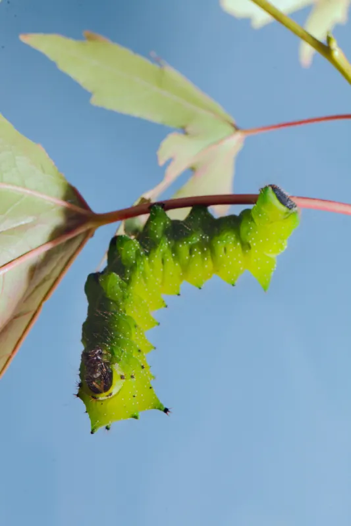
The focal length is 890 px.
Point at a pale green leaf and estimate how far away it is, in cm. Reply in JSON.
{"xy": [153, 104], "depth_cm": 17.7}
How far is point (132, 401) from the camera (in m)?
0.159
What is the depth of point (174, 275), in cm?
17.5
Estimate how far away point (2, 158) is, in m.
0.155
